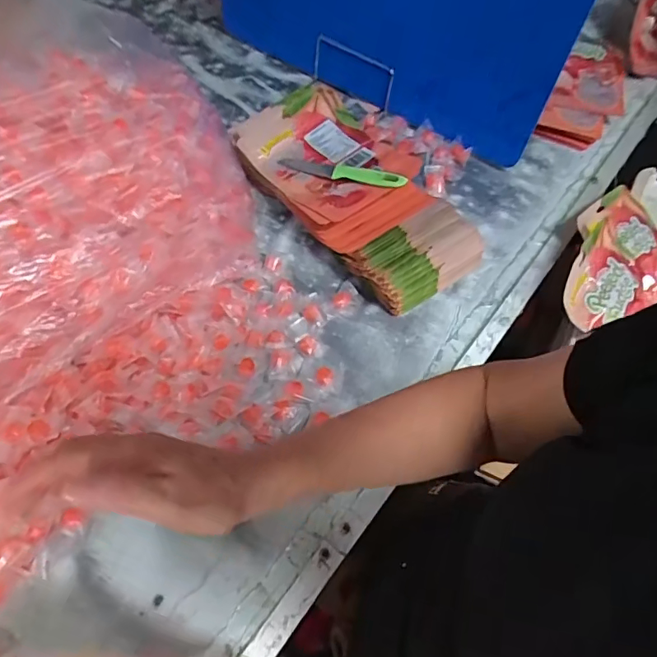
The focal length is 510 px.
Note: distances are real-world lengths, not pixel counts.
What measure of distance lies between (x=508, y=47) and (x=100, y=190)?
54.3 cm

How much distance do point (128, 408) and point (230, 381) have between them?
0.112 m

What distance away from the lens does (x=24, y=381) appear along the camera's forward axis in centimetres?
50.1

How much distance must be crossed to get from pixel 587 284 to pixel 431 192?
262 mm

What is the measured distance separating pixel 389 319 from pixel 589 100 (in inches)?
23.64

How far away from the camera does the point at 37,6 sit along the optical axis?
630mm

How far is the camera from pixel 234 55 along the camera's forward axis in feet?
2.998

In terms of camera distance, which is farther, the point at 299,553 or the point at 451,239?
the point at 451,239

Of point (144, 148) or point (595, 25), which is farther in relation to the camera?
point (595, 25)

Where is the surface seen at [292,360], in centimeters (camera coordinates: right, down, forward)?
(-4.3, 3.8, 60.5)

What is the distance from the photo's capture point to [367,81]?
890 millimetres

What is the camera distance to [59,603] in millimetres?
460

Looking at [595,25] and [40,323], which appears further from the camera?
[595,25]

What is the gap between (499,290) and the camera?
26.41 inches

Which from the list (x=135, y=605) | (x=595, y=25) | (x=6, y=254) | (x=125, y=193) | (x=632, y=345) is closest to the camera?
(x=632, y=345)

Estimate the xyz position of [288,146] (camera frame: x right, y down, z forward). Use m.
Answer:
(-0.057, -0.259, 0.724)

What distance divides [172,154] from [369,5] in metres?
0.308

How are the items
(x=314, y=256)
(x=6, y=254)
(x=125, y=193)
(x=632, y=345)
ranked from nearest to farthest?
(x=632, y=345) < (x=6, y=254) < (x=125, y=193) < (x=314, y=256)

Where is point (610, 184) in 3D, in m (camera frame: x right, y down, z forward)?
(0.444, -0.228, 0.800)

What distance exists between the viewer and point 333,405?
0.574m

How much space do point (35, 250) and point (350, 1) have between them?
49.2cm

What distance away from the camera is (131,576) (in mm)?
477

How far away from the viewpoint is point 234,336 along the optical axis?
59.5cm
